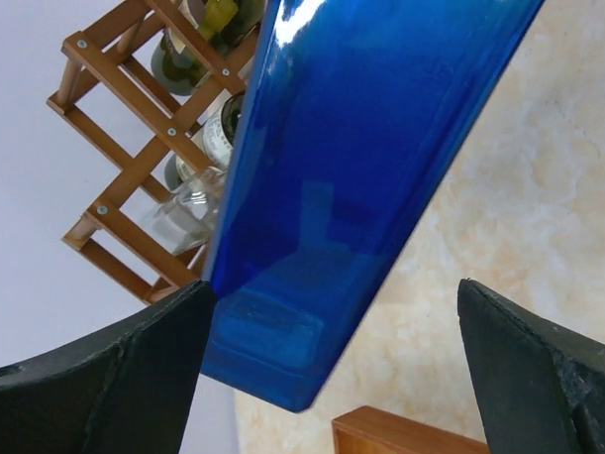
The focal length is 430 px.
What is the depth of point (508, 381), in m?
0.107
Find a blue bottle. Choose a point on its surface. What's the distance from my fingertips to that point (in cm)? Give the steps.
Where the fingertips would meet: at (333, 293), depth: about 14.9 cm
Blue bottle: at (377, 69), depth: about 10.8 cm
Ahead = object depth - fingertip depth = 10.8 - 14.9 = -4.1 cm
Right of the fingertips: about 1.1 cm
Down from the fingertips: about -6.2 cm
Total distance = sqrt(ahead^2 + right^2 + down^2) = sqrt((-4.1)^2 + 1.1^2 + (-6.2)^2) = 7.5 cm
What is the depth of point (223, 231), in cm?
14.0
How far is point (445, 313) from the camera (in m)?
0.372
